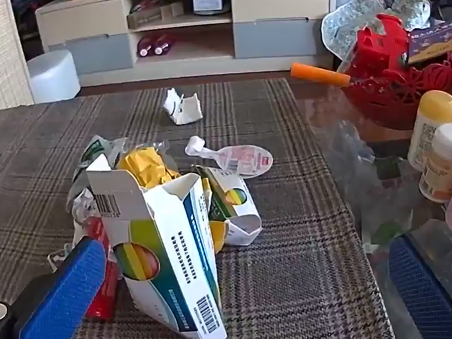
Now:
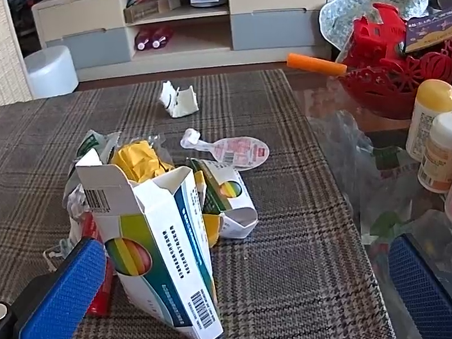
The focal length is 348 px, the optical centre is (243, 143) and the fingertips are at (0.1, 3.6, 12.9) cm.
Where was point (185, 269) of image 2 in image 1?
[192, 275]
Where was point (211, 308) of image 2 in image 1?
[215, 314]
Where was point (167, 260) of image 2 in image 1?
[174, 265]
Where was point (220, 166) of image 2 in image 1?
[225, 174]
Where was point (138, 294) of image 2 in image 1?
[145, 299]
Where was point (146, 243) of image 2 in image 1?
[154, 248]
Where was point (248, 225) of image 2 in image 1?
[252, 232]
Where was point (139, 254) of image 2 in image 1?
[147, 259]
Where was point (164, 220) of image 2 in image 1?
[173, 226]
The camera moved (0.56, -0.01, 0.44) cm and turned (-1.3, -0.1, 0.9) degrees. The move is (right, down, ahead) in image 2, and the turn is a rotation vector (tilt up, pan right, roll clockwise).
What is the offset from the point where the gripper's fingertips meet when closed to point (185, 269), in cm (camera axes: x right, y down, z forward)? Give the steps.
In image 1: (192, 275)
Lens distortion: small
With the camera's turn undone = (192, 275) rotated by (1.3, 0.1, -0.9) degrees = (195, 267)
Disparity in x = 195 - 185 = 10 px
Pixels from centre = 195 - 243 = -48 px
Depth = (focal length * move right - pixels from centre * move ahead) / disparity = (348 * 0.56 - (-48) * 0.44) / 10 = (194.88 - (-21.12)) / 10 = 216 / 10 = 21.6 cm
Right of the camera: about -3.8 cm
Down from the camera: about 8.3 cm
Offset = (right, down, depth) - fingertips = (-3.8, 8.3, 21.6) - (0.1, 3.6, 12.9) = (-3.9, 4.7, 8.7) cm
Between the fingers? no
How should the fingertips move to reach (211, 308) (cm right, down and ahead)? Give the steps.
In image 1: (215, 314)
Lens distortion: too large to triangulate
Depth: about 23.5 cm
Right of the camera: about -2.4 cm
Down from the camera: about 12.2 cm
Offset = (right, down, depth) - fingertips = (-2.4, 12.2, 23.5) - (0.1, 3.6, 12.9) = (-2.5, 8.6, 10.6) cm
Between the fingers? no
